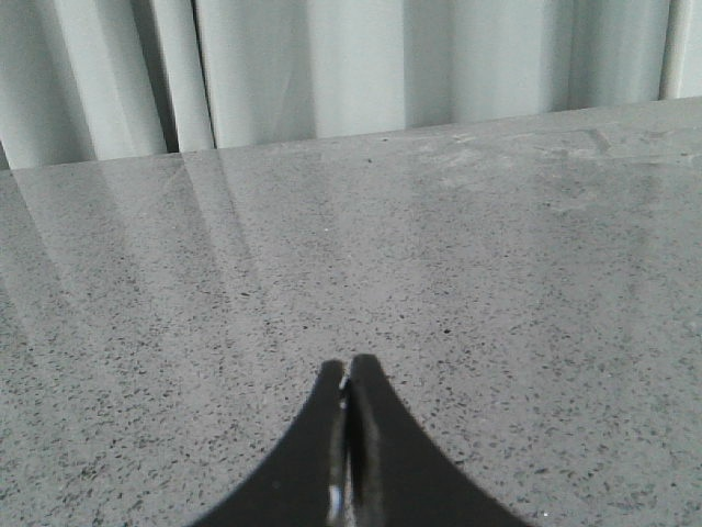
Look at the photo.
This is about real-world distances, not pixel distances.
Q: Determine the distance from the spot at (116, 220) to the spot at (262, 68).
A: 0.260 m
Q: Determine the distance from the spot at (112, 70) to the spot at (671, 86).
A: 0.642 m
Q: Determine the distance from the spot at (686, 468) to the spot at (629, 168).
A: 0.320 m
